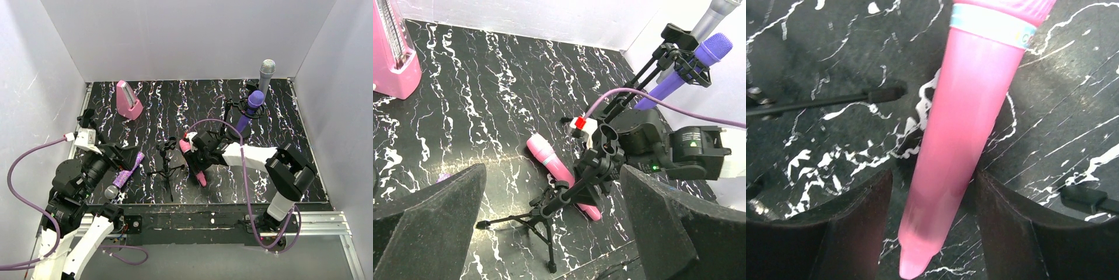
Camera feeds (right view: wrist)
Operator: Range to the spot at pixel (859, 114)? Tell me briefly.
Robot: 15.8 centimetres or so.
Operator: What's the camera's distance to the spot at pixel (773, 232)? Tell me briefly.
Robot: 4.3 centimetres or so.
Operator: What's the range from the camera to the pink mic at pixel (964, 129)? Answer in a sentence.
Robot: It's roughly 11.1 centimetres from the lens.
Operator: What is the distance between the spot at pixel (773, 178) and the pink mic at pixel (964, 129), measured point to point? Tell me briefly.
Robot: 17.6 centimetres or so.
